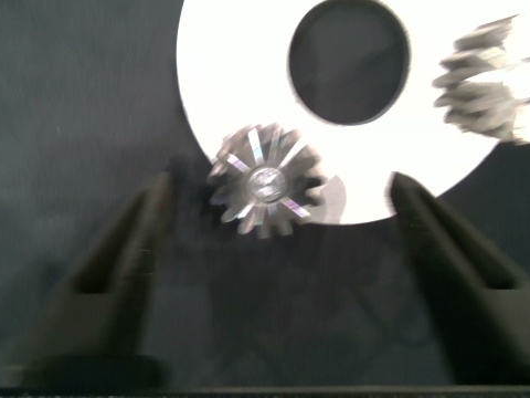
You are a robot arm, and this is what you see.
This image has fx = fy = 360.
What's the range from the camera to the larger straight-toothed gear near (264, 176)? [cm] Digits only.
12.8
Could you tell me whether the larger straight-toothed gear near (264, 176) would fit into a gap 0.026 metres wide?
Nope.
